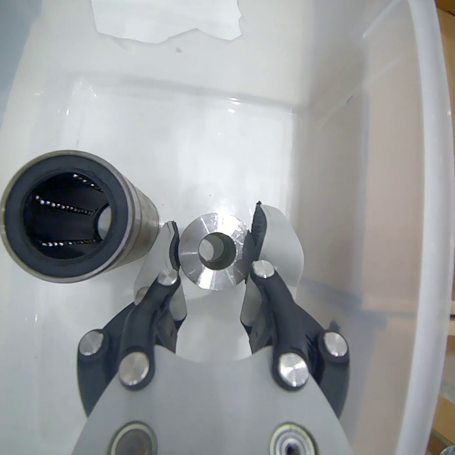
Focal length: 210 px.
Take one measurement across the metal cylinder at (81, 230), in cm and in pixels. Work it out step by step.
Physical size ≈ 5.1 cm
Opposite edges: (50, 152), (99, 273)
Size in the image = √((99 − 50)² + (273 − 152)²) = 131 px
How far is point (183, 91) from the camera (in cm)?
15.8
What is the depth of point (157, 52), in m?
0.13
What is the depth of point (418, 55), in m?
0.07
